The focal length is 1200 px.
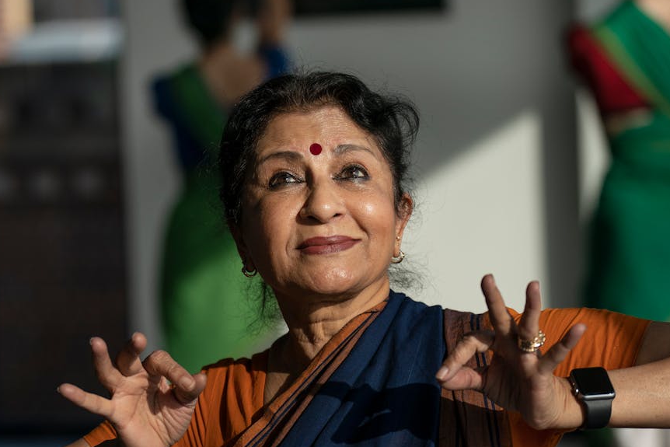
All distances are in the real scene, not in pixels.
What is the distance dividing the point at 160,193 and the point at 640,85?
2499 mm

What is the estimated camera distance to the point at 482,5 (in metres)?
5.19

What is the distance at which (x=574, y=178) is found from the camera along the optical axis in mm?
5130

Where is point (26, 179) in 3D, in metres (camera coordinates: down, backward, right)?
(-0.22, -5.95, -1.53)

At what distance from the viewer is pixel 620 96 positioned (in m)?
3.49

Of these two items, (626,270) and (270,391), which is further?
(626,270)

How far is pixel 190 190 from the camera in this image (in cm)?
369

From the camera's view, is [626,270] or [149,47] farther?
[149,47]

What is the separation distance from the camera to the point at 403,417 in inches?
55.0

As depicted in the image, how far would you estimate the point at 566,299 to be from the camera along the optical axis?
5.16 metres

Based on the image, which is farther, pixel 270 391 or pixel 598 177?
pixel 598 177

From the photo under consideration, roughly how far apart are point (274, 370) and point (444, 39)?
3758 mm

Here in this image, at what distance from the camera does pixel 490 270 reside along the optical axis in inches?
199

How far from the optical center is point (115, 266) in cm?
607

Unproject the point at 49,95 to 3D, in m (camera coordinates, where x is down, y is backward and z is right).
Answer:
(-0.63, -5.93, -1.41)

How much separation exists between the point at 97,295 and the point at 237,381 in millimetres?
4630

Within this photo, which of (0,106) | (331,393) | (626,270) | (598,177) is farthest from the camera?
(0,106)

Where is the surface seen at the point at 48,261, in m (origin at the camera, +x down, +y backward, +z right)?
(0.19, -6.04, -1.44)

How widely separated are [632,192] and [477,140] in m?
1.68

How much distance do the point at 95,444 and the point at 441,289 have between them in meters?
3.77

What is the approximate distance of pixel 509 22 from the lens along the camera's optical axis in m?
5.17

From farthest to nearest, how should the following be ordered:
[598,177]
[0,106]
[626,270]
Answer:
1. [0,106]
2. [598,177]
3. [626,270]

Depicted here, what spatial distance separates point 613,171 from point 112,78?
123 inches
